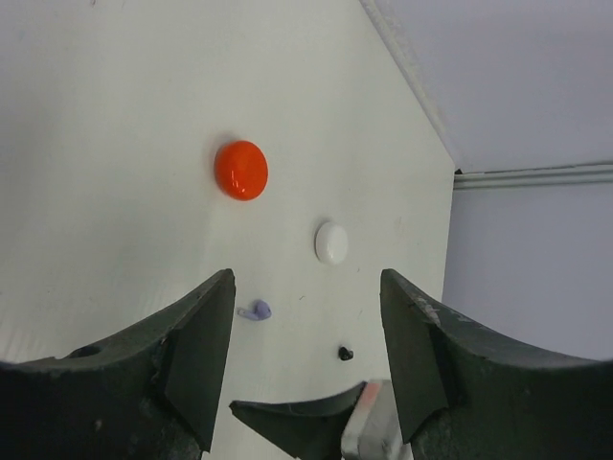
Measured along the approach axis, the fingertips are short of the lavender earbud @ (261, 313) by 7.4 centimetres.
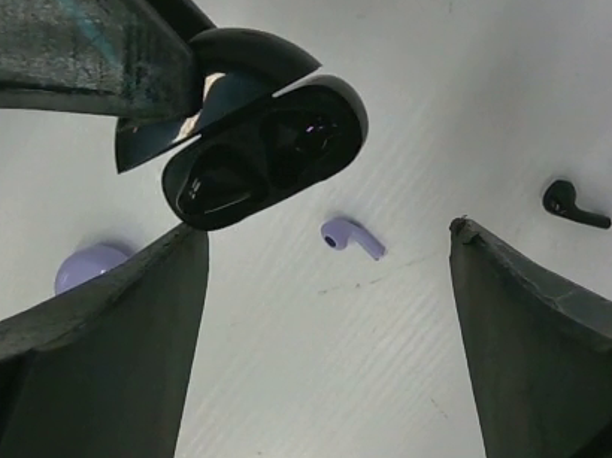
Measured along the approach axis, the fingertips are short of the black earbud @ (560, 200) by 6.8 centimetres.
